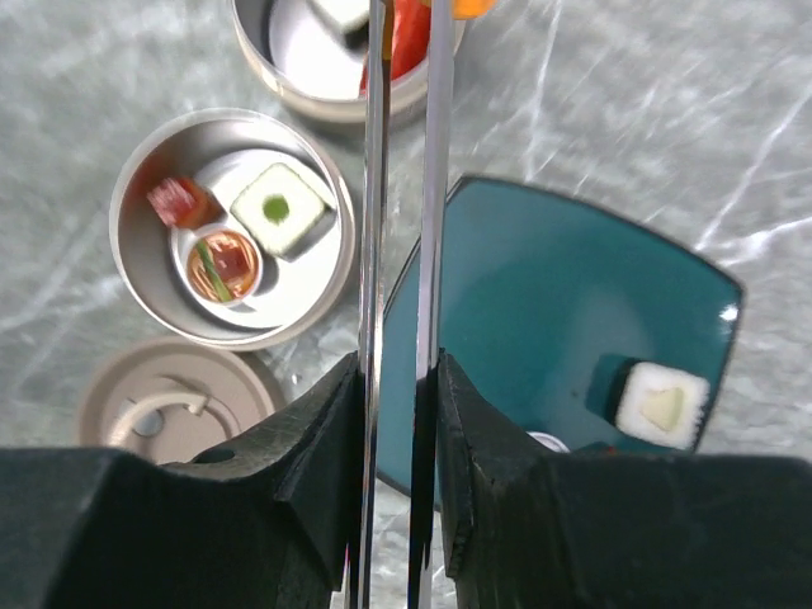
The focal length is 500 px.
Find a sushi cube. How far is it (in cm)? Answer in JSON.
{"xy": [664, 399], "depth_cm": 25.7}
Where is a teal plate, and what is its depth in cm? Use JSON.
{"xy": [562, 292], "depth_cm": 27.7}
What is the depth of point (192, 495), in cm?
4.5
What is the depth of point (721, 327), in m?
0.271
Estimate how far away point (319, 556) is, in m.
0.085
